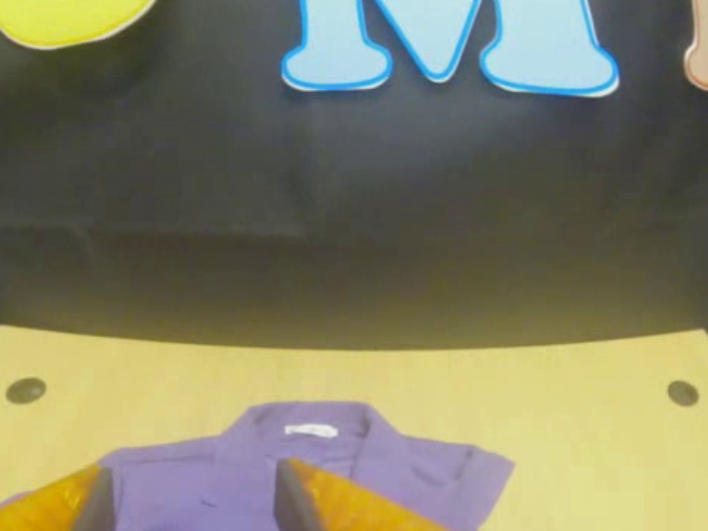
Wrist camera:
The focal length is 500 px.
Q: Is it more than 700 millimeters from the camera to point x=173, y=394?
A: no
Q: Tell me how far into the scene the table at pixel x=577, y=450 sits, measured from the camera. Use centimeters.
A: 47.2 centimeters
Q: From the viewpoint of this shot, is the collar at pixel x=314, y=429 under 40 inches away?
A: yes
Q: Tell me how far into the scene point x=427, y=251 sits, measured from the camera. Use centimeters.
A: 58.8 centimeters
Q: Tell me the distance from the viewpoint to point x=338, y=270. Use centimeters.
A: 60.2 centimeters
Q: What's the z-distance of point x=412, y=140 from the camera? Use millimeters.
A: 523 millimeters
